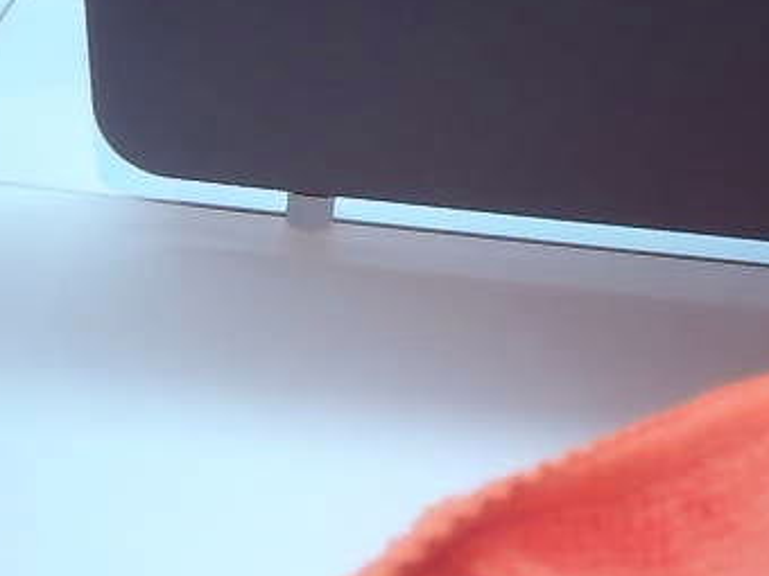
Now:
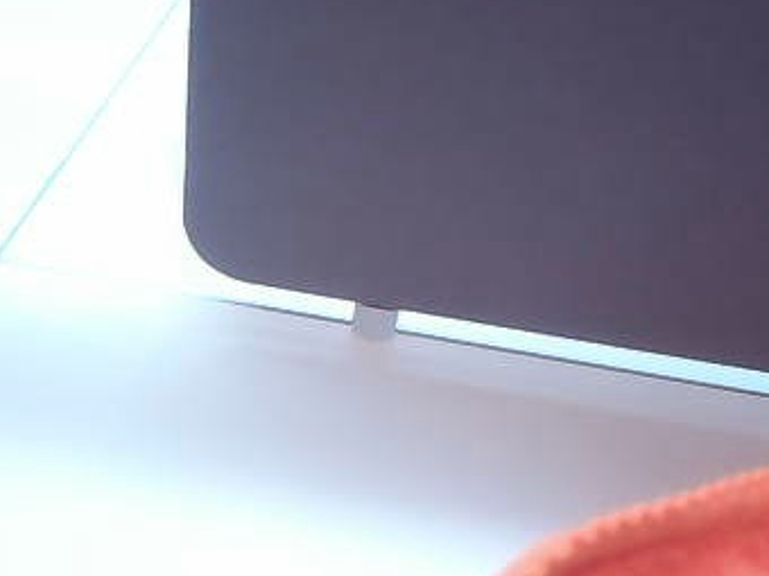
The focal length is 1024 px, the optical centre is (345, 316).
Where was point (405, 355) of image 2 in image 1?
[348, 245]
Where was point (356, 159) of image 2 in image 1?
[272, 33]
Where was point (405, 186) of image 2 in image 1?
[328, 60]
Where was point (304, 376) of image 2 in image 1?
[236, 273]
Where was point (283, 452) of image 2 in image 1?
[217, 353]
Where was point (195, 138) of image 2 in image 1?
[96, 21]
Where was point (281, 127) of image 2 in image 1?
[188, 2]
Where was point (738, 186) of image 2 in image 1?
[680, 38]
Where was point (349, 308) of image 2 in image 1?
[281, 198]
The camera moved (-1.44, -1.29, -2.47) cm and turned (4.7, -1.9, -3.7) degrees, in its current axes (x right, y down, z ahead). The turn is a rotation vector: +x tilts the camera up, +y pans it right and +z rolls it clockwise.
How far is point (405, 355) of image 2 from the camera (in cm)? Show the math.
Same point in image 1: (348, 245)
Lens distortion: small
Corrected for the turn = (348, 245) rotated by (-4.7, 1.9, 3.7) degrees = (384, 330)
Parallax in y = 330 − 355 = -25 px
Pixels from centre = 330 − 316 = 14 px
Depth = (focal length × move down − pixels from centre × move ahead) ÷ parallax = (1024 × (-1.29) − 14 × (-2.47)) ÷ (-25) = (-1320.96 − (-34.58)) ÷ (-25) = -1286.38 ÷ (-25) = 51.5 cm
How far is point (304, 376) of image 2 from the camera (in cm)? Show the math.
Same point in image 1: (236, 273)
Lens distortion: small
Corrected for the turn = (236, 273) rotated by (-4.7, 1.9, 3.7) degrees = (271, 351)
Parallax in x = 271 − 304 = -33 px
Pixels from centre = 271 − 345 = -74 px
Depth = (focal length × move right − pixels from centre × move ahead) ÷ parallax = (1024 × (-1.44) − (-74) × (-2.47)) ÷ (-33) = (-1474.56 − 182.78) ÷ (-33) = -1657.34 ÷ (-33) = 50.2 cm
